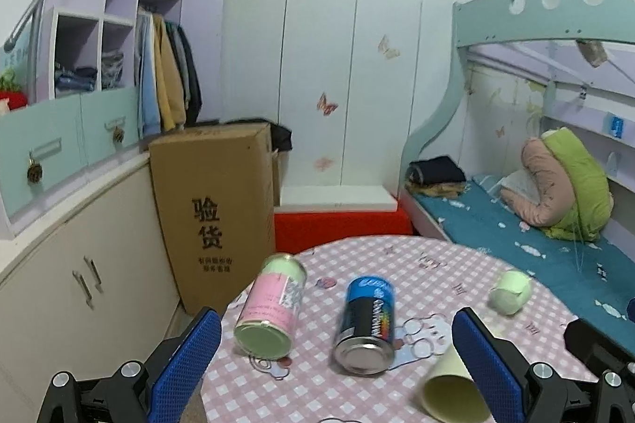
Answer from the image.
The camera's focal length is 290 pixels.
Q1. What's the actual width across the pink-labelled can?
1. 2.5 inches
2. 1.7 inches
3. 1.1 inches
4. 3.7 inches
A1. 1.

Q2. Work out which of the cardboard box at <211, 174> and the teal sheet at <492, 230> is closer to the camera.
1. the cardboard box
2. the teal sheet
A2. 1.

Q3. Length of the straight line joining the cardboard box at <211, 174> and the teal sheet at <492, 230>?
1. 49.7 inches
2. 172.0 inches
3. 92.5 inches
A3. 1.

